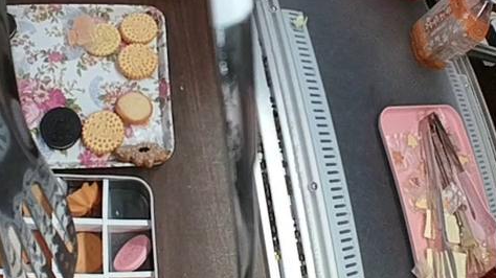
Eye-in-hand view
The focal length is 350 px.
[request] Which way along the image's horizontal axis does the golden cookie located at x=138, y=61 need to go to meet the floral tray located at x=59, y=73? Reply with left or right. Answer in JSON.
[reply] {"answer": "left"}
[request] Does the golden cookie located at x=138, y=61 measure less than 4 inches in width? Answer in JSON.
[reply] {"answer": true}
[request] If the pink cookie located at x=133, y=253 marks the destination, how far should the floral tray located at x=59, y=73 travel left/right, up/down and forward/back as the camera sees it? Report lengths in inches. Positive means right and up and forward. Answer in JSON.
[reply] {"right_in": 4.5, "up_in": -6.9, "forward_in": -3.0}
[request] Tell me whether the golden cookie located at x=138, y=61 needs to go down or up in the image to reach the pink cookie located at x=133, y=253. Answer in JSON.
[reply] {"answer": "down"}
